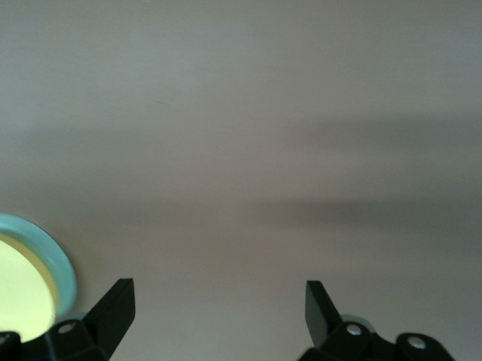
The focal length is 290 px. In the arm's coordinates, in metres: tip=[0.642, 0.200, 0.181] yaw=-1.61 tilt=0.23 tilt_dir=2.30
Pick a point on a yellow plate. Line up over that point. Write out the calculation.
Yellow plate: at (22, 295)
Going straight down, the gripper lands at: (258, 190)
Gap right in the picture ≈ -0.300 m
Gap up in the picture ≈ -0.137 m
Picture right, in the arm's axes = (cos(yaw), sin(yaw)) = (cos(-1.61), sin(-1.61)) = (-0.039, -0.999)
Picture up, in the arm's axes = (-sin(yaw), cos(yaw)) = (0.999, -0.039)
Move = gap right × picture right + gap up × picture up = -0.300 × (-0.039, -0.999) + (-0.137) × (0.999, -0.039) = (-0.125, 0.305) m
Goal = tip + move = (0.642, 0.200) + (-0.125, 0.305) = (0.517, 0.505) m
Distance to move = √((-0.125)² + 0.305²) = 0.330 m
Lined up already (within 0.02 m)? 0.330 ≥ 0.02, so no
